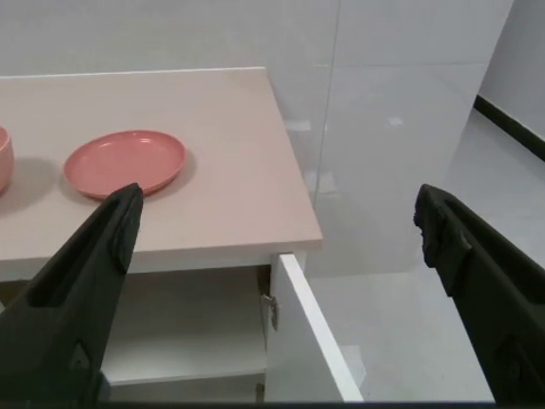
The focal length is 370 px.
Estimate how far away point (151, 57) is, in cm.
84.7
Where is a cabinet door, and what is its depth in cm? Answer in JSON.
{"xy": [309, 335], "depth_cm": 36.9}
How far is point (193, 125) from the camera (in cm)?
63.6
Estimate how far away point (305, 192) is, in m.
0.486
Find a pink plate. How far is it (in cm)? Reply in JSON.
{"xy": [125, 161], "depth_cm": 54.9}
